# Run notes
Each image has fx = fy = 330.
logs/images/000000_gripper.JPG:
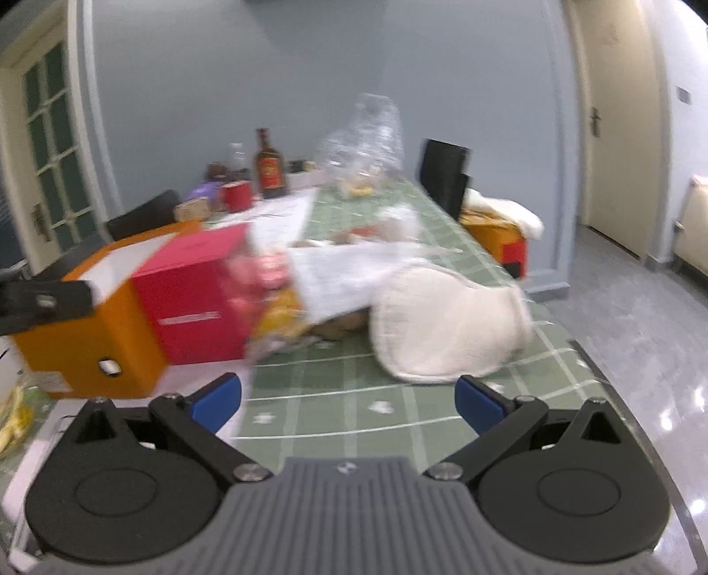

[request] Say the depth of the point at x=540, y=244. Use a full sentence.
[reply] The z-distance from the camera to the point at x=540, y=244 is 1425 millimetres.
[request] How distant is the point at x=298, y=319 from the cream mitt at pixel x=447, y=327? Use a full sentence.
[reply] The 3D distance between the cream mitt at pixel x=447, y=327 and the point at x=298, y=319 comes to 145 millimetres.
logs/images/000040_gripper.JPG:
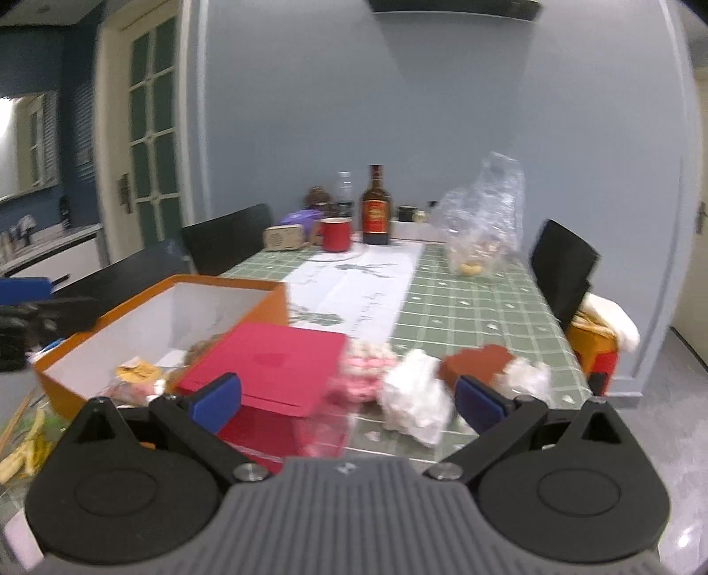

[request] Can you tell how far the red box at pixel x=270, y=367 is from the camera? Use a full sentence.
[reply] The z-distance from the camera to the red box at pixel x=270, y=367 is 266 millimetres.
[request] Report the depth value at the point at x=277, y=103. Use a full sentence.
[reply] The distance from the camera to the point at x=277, y=103 is 1099 millimetres.
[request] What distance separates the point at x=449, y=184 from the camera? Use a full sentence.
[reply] The z-distance from the camera to the point at x=449, y=184 is 1070 millimetres.
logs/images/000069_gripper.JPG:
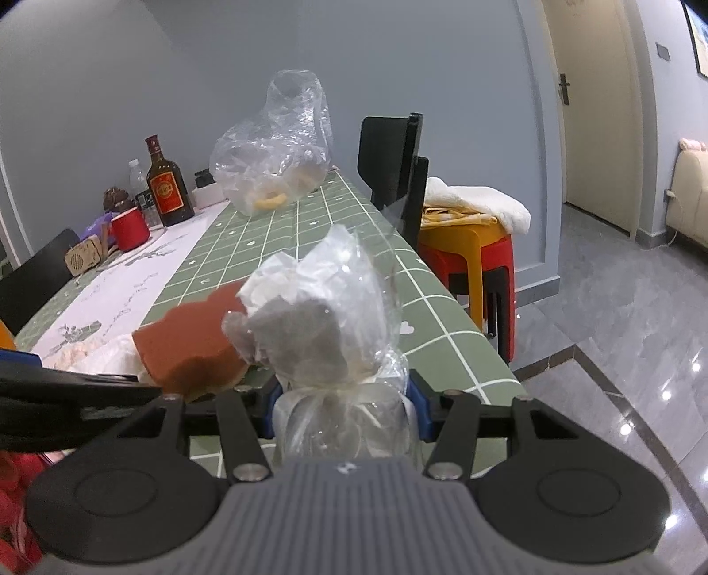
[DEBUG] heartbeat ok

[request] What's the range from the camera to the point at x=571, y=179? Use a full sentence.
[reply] From where the picture was taken, the point at x=571, y=179 is about 2064 millimetres away.
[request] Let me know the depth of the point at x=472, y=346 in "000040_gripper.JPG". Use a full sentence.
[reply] The point at x=472, y=346 in "000040_gripper.JPG" is at a depth of 495 millimetres.
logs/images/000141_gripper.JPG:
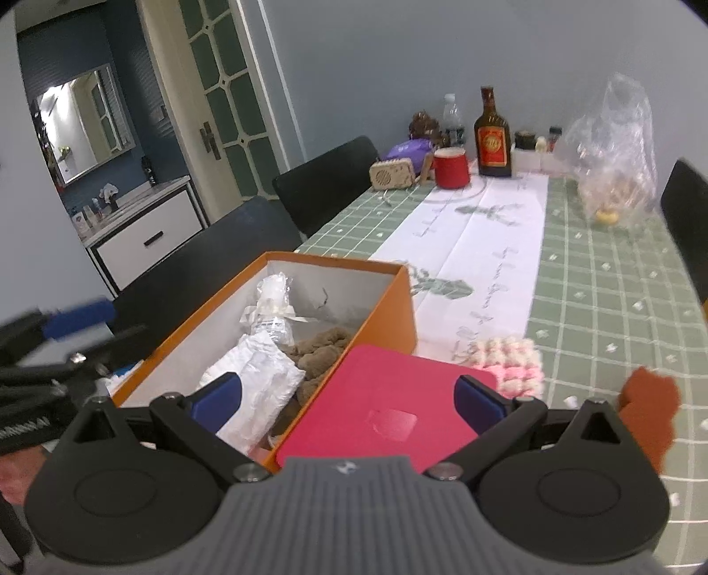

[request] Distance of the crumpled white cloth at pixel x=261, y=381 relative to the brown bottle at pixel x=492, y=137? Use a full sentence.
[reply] A straight line from the brown bottle at pixel x=492, y=137 to the crumpled white cloth at pixel x=261, y=381 would be 787 millimetres long.
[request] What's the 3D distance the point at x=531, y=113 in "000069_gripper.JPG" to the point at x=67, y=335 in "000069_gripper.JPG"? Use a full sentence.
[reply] A string stretched from the point at x=531, y=113 in "000069_gripper.JPG" to the point at x=67, y=335 in "000069_gripper.JPG" would measure 1434 millimetres.
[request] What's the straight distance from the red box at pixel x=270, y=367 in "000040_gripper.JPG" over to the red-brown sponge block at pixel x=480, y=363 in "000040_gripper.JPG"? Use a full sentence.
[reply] The red box at pixel x=270, y=367 in "000040_gripper.JPG" and the red-brown sponge block at pixel x=480, y=363 in "000040_gripper.JPG" are 253 millimetres apart.
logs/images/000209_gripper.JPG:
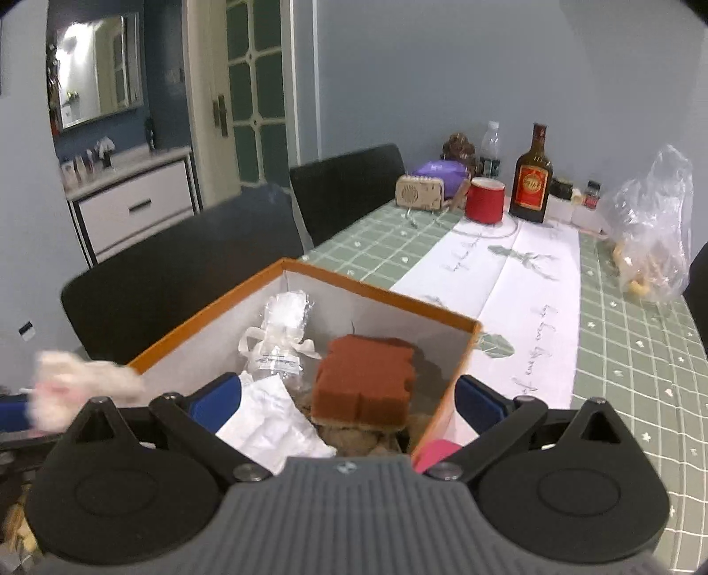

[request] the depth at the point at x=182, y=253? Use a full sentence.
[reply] Seen from the camera, the point at x=182, y=253 lies at a depth of 456 millimetres.
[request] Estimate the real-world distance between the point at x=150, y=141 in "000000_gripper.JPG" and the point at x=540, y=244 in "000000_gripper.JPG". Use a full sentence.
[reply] The distance of the point at x=150, y=141 in "000000_gripper.JPG" from the point at x=540, y=244 in "000000_gripper.JPG" is about 1851 millimetres.
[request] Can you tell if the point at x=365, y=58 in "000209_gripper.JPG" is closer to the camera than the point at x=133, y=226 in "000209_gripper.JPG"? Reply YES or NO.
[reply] YES
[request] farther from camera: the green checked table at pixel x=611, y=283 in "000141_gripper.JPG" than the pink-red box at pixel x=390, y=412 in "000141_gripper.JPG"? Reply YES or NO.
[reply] YES
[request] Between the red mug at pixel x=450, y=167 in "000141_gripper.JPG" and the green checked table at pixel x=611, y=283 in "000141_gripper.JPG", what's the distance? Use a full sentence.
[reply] The 3D distance between the red mug at pixel x=450, y=167 in "000141_gripper.JPG" and the green checked table at pixel x=611, y=283 in "000141_gripper.JPG" comes to 479 millimetres.
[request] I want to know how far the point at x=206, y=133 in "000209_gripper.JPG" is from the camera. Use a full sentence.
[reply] As far as I can tell, the point at x=206, y=133 in "000209_gripper.JPG" is 1575 millimetres from the camera.
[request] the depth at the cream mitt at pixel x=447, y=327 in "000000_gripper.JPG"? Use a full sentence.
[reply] The cream mitt at pixel x=447, y=327 in "000000_gripper.JPG" sits 316 millimetres from the camera.
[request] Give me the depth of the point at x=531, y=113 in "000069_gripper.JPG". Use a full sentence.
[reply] Seen from the camera, the point at x=531, y=113 in "000069_gripper.JPG" lies at a depth of 942 millimetres.
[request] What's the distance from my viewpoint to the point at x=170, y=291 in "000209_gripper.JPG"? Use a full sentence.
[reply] The point at x=170, y=291 in "000209_gripper.JPG" is at a depth of 436 millimetres.
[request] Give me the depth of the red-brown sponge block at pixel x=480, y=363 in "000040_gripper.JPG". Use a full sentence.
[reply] The distance between the lens and the red-brown sponge block at pixel x=480, y=363 in "000040_gripper.JPG" is 378 millimetres.
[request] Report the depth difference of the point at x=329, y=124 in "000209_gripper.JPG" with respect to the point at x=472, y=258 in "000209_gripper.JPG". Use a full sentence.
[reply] Along the optical axis, the point at x=329, y=124 in "000209_gripper.JPG" lies beyond the point at x=472, y=258 in "000209_gripper.JPG" by 547 millimetres.
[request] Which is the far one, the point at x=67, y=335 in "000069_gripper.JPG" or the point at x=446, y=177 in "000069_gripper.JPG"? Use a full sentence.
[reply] Between the point at x=67, y=335 in "000069_gripper.JPG" and the point at x=446, y=177 in "000069_gripper.JPG", the one lying at greater depth is the point at x=446, y=177 in "000069_gripper.JPG".
